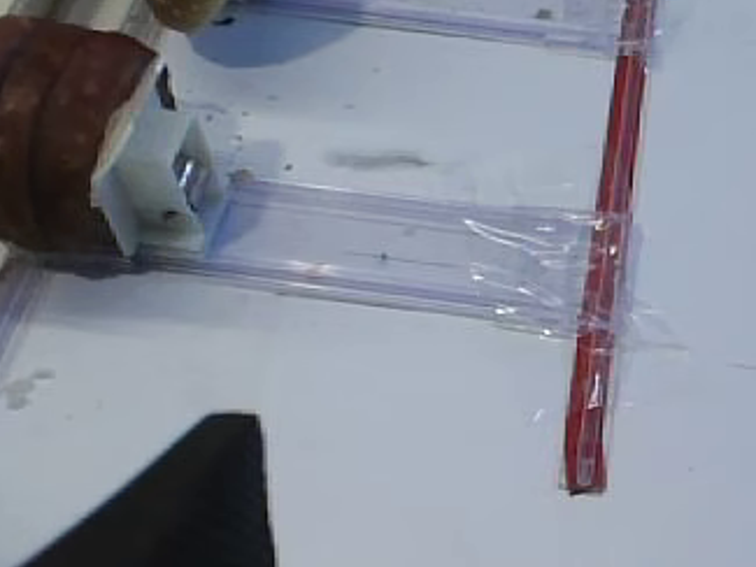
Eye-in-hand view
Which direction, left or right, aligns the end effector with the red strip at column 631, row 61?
right
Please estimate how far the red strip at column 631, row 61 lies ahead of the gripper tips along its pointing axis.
27.6 cm
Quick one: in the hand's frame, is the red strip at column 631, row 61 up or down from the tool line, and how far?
down 2.8 cm
